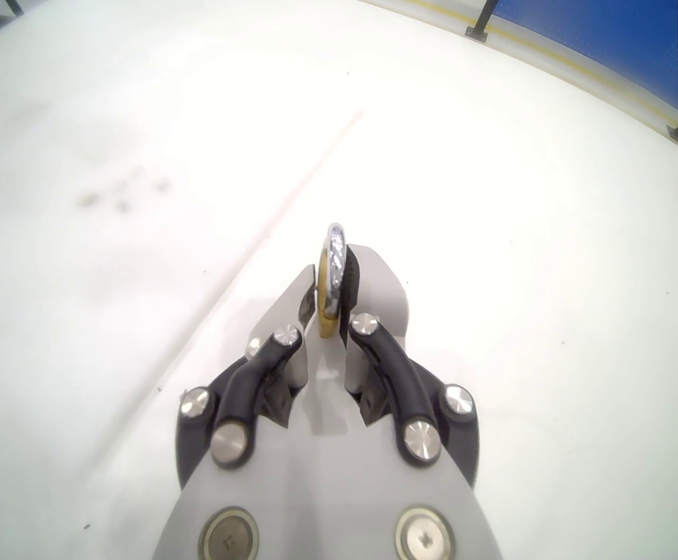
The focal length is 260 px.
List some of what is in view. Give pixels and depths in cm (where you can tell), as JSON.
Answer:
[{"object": "small brass padlock", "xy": [326, 312]}, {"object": "white table", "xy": [477, 211], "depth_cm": 18.9}]

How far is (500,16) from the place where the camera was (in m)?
1.354

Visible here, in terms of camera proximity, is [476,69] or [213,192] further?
[476,69]

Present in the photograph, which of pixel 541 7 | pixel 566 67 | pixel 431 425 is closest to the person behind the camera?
pixel 431 425

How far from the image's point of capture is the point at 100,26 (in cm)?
24.0

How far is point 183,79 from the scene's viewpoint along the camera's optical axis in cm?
21.4

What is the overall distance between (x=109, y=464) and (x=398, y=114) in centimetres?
30.1

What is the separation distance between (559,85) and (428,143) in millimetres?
204

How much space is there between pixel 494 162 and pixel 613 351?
0.163m

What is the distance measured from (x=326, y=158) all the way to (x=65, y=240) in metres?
0.180

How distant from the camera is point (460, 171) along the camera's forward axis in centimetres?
20.2

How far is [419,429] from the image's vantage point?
0.062 m

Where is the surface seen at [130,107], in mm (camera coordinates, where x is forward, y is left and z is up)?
(196, 170, 133)

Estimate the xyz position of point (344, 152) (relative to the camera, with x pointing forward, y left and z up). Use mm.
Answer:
(198, -6, 92)

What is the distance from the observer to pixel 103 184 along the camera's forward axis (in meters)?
0.164

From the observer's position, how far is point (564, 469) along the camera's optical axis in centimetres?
13.1

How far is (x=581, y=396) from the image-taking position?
0.146 meters

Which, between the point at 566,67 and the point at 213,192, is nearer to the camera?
the point at 213,192
